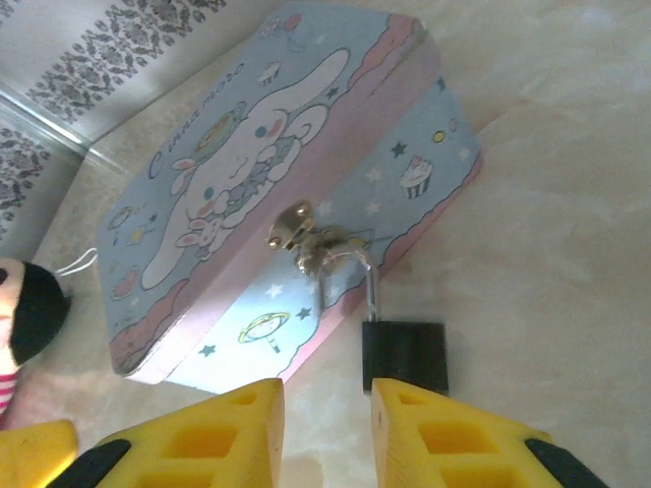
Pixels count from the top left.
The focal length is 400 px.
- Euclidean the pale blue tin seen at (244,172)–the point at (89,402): 24 cm
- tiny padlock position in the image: (404,356)
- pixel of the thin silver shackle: (371,290)
